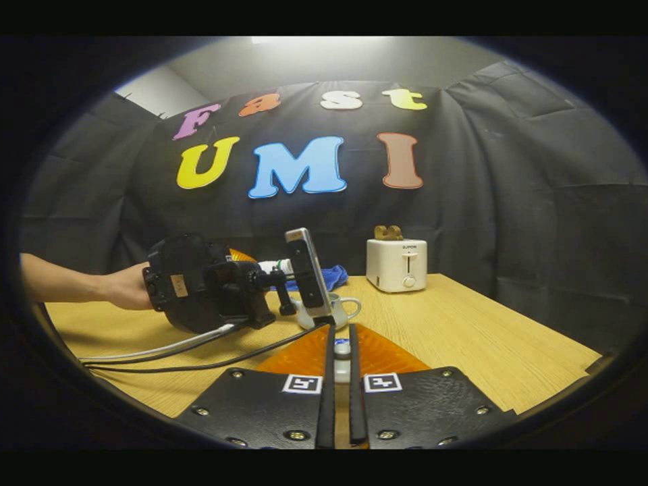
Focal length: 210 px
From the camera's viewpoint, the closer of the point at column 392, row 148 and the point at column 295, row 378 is the point at column 295, row 378.
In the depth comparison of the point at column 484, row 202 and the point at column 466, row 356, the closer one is the point at column 466, row 356.
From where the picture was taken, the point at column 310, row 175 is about 73.6cm away.
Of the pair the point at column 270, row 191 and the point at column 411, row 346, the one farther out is the point at column 270, row 191.
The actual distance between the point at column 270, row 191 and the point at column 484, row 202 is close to 89.1cm.
